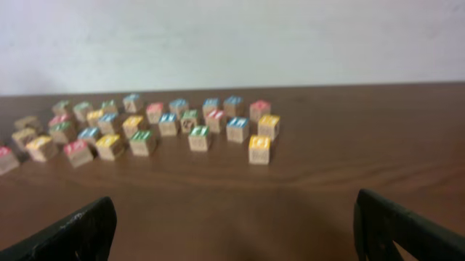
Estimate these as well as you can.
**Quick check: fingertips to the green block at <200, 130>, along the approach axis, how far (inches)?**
The green block at <200, 130>: 11.3 inches.

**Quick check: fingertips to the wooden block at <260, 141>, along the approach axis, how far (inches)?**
The wooden block at <260, 141>: 9.6 inches.

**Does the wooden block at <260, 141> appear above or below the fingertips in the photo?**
In the photo, the wooden block at <260, 141> is above the fingertips.

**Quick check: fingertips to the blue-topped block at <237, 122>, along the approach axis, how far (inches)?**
The blue-topped block at <237, 122>: 11.8 inches.

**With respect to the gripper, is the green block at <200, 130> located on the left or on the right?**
My answer: left.

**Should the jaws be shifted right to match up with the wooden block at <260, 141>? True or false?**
true

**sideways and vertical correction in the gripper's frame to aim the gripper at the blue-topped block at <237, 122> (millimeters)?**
You'd move 11 millimeters right and 86 millimeters down.

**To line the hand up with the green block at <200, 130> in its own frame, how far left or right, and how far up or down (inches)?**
Move the gripper 2.0 inches left and 3.7 inches down.

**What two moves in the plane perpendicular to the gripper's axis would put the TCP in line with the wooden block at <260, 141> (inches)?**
Go 1.7 inches right and 3.7 inches down.

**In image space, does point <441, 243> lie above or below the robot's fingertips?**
Point <441, 243> appears below the robot's fingertips in the 2D image.

